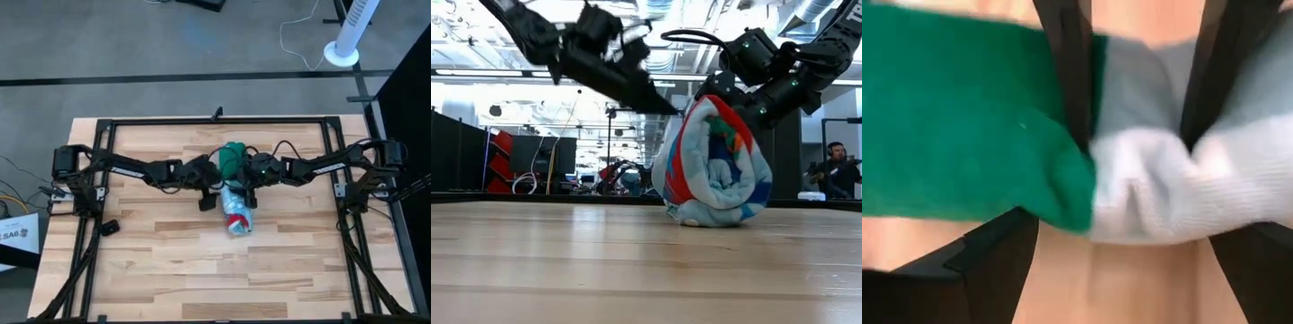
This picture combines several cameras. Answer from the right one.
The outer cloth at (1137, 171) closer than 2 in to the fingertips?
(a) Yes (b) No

a

